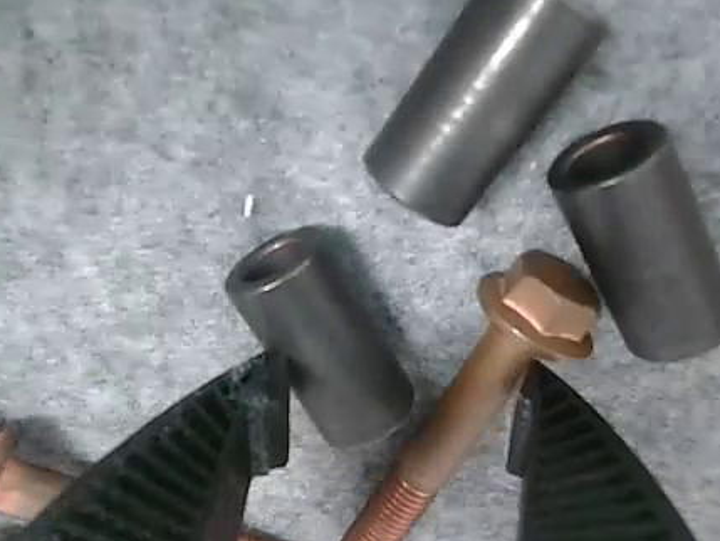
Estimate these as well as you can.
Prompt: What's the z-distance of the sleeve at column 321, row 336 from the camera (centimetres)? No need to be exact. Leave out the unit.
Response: 12

